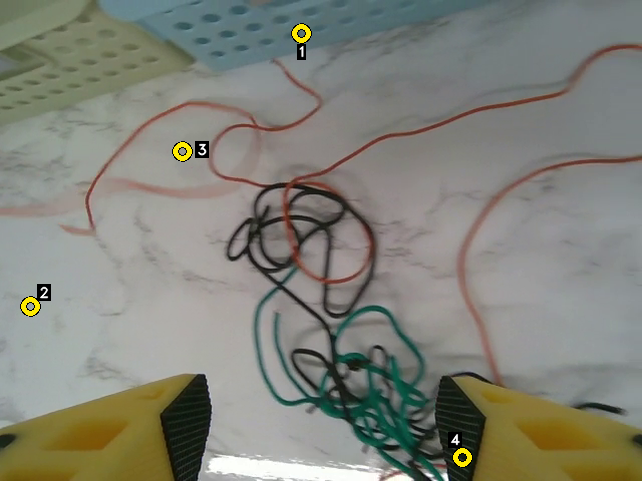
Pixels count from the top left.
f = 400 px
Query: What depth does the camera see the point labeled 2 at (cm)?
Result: ~28.2 cm
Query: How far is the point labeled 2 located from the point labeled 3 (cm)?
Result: ~16.2 cm
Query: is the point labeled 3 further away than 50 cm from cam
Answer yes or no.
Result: no
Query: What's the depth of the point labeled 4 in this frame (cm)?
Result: ~7.8 cm
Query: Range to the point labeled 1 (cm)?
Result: ~20.7 cm
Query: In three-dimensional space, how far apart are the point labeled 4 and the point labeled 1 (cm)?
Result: ~20.4 cm
